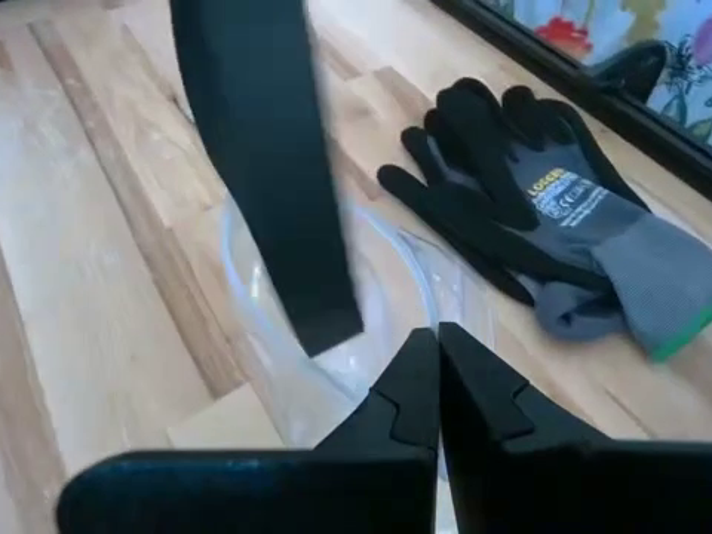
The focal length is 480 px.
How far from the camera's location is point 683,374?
24.5cm

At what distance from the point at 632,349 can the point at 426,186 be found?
0.530ft

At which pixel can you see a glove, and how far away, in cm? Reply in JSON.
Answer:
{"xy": [570, 209], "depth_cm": 29.5}

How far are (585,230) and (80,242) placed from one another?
1.007 feet

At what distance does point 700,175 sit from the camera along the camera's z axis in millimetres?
315

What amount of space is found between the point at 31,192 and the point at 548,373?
342 mm

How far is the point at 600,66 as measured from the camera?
359mm

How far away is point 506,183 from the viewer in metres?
0.306

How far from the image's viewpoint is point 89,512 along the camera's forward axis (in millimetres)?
37

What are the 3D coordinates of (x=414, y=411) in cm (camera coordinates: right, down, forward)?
(0.8, 2.0, 6.6)

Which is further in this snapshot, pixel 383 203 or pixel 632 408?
pixel 383 203

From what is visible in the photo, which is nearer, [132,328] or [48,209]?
[132,328]

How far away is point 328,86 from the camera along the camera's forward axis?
1.293 feet

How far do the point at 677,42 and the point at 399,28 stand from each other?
853 millimetres

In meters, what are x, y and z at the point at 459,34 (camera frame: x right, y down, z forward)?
(0.095, -0.214, 0.438)

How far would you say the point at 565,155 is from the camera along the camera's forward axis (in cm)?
31.4

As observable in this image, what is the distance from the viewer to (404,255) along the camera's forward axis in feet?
0.964

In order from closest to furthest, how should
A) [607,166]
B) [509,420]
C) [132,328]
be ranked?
[509,420]
[132,328]
[607,166]
